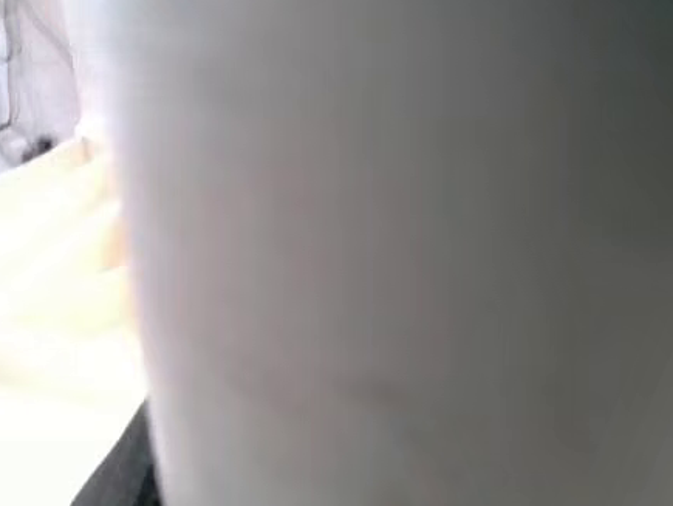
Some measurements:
(1) Estimate the real-world distance between point column 571, row 109 and point column 160, row 0.
Solution: about 1.4in
(2) Find the depth of point column 160, row 0.
Solution: about 2.1in
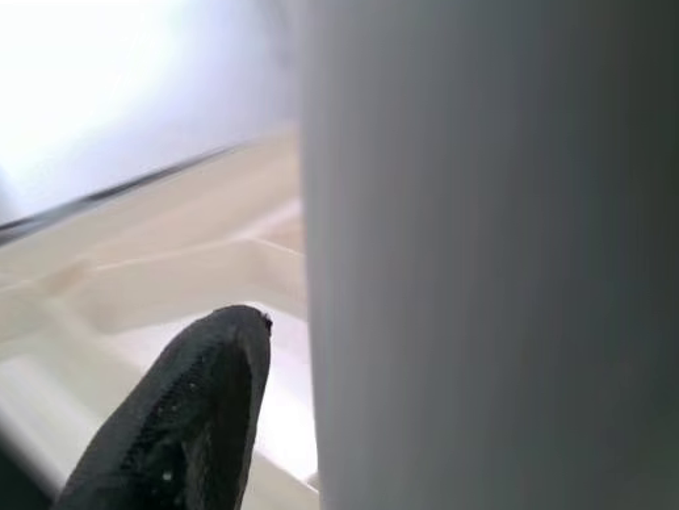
(3) Estimate the real-world distance between point column 666, row 280 and point column 476, row 142.
Solution: about 0.9in
(4) Find the depth of point column 418, row 147.
Solution: about 2.4in
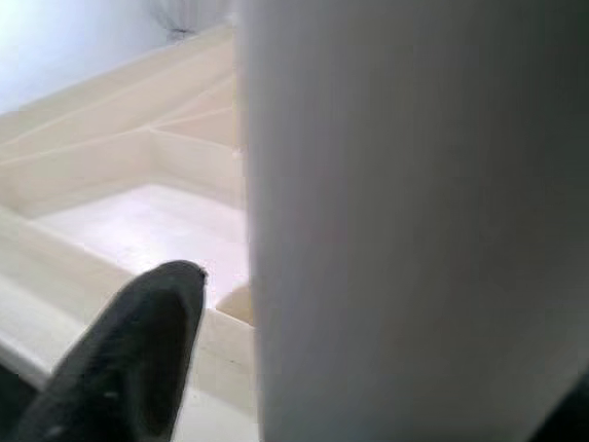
(5) Estimate the real-world distance between point column 470, row 49 and point column 295, row 24.
Solution: about 1.5in
(6) Find the depth of point column 143, row 354.
Solution: about 2.5in
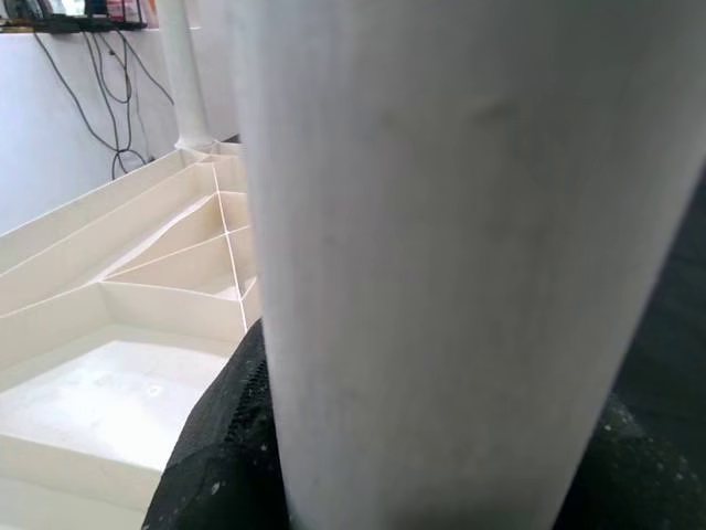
(7) Estimate the real-world distance between point column 244, row 404 and point column 455, row 456.
Solution: about 1.2in
(8) Find the depth of point column 450, row 241.
Solution: about 1.8in
